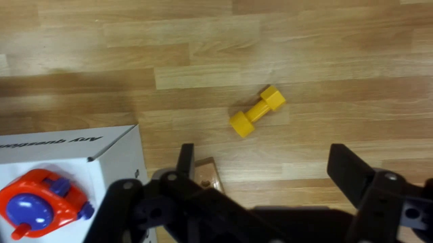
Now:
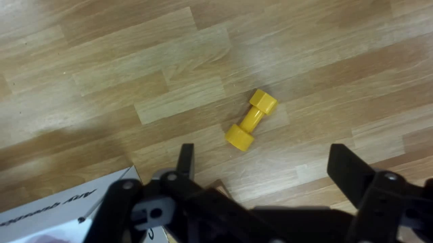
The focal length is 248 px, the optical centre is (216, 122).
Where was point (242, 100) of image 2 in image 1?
[253, 91]
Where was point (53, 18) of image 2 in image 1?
out of view
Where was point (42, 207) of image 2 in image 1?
[47, 140]
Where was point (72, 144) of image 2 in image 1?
[86, 89]
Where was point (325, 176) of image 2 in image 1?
[307, 178]
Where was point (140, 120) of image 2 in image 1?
[155, 84]
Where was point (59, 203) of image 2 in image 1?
[64, 140]
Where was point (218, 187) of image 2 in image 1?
[209, 164]
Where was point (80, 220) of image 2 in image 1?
[88, 159]
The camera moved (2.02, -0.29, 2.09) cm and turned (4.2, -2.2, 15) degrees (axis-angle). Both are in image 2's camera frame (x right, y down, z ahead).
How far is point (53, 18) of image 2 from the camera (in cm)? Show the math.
Same point in image 1: out of view, so can't triangulate
Estimated depth ≈ 27.6 cm
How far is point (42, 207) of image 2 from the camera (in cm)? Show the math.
Same point in image 1: (47, 140)
Lens distortion: small
With the camera's turn undone = (47, 140) rotated by (-4.2, 2.2, -15) degrees = (71, 199)
Disparity in x = 71 − 42 = 29 px
Pixels from centre = 71 − 216 = -145 px
Depth = (focal length × move right − pixels from centre × move ahead) / disparity = (248 × 2.02 − (-145) × 2.09) / 29 = (500.96 − (-303.05)) / 29 = 804.01 / 29 = 27.7 cm
